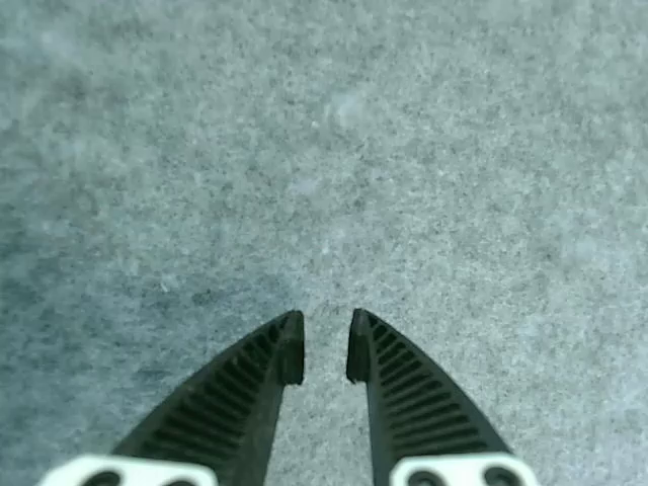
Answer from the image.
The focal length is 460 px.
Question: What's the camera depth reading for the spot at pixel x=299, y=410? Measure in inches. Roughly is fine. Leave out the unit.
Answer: 6

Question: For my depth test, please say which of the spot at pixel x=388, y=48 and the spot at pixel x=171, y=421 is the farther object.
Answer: spot at pixel x=388, y=48

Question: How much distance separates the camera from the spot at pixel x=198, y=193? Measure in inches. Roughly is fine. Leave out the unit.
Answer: 6

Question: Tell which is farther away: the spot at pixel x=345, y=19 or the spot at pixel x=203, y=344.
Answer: spot at pixel x=345, y=19

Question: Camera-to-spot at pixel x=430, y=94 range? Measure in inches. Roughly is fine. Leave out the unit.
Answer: 7

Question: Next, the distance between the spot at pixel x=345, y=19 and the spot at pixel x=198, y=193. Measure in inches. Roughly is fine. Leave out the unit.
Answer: 3

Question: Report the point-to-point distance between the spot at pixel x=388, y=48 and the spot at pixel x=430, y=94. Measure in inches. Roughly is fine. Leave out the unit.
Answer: 1

